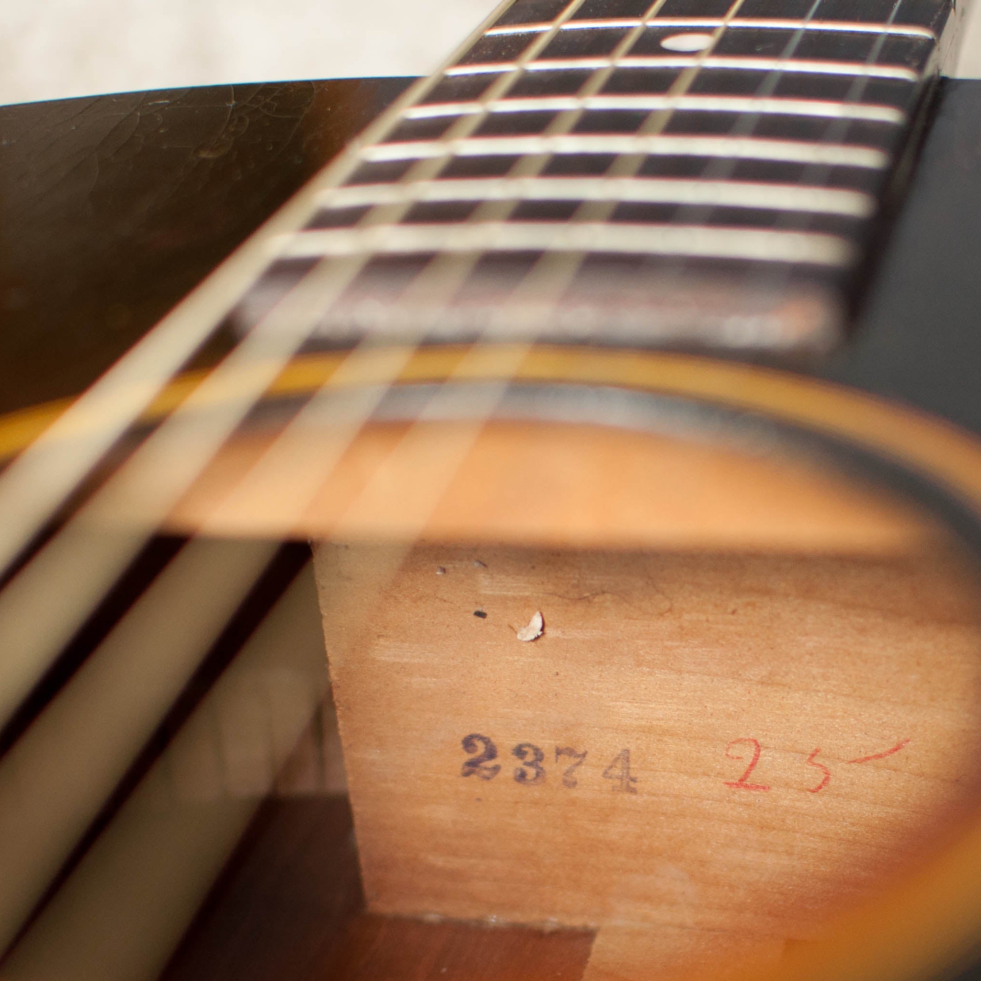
- distance from the red handwritten 25 at (809, 763) to the fret wire at (579, 239): 58 mm
- length of the fret wire at (579, 239): 57 mm
- range to the fret wire at (579, 239): 200 mm
